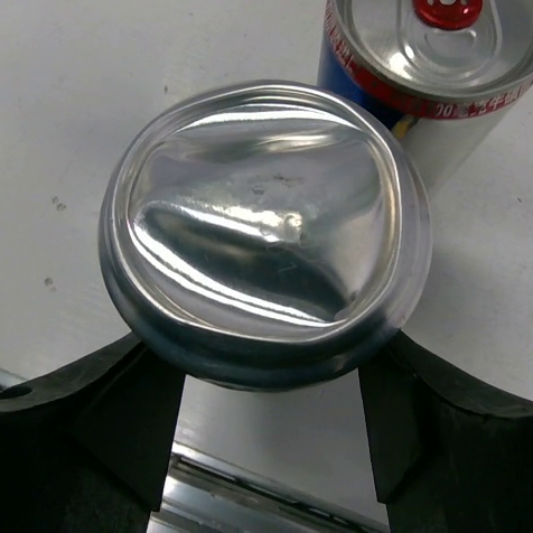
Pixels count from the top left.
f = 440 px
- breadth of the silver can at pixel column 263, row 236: 2.5 inches
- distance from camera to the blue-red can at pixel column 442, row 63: 3.7 inches
